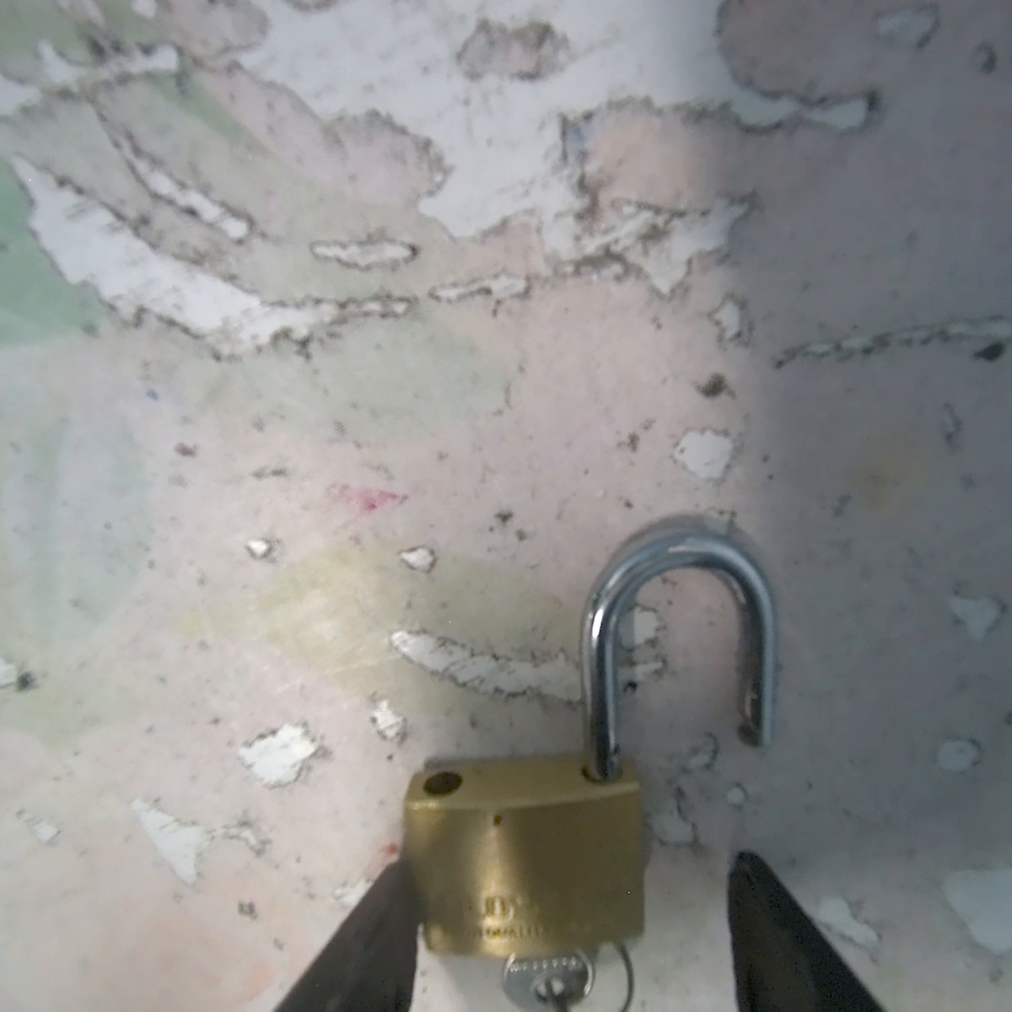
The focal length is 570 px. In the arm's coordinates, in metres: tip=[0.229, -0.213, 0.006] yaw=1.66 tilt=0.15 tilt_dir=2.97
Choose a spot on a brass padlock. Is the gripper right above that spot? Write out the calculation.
Brass padlock: at (524, 834)
Spot straight below the gripper: (562, 882)
Gap right in the picture ≈ -0.006 m
Gap up in the picture ≈ 0.015 m
Picture right, in the arm's axes = (cos(yaw), sin(yaw)) = (cos(1.66), sin(1.66)) = (-0.089, 0.996)
Picture up, in the arm's axes = (-sin(yaw), cos(yaw)) = (-0.996, -0.089)
Move = gap right × picture right + gap up × picture up = -0.006 × (-0.089, 0.996) + 0.015 × (-0.996, -0.089) = (-0.014, -0.007) m
Target = tip + move = (0.229, -0.213) + (-0.014, -0.007) = (0.215, -0.220) m
Distance to move = √((-0.014)² + (-0.007)²) = 0.016 m
Lined up (within 0.02 m)? 0.016 < 0.02, so yes
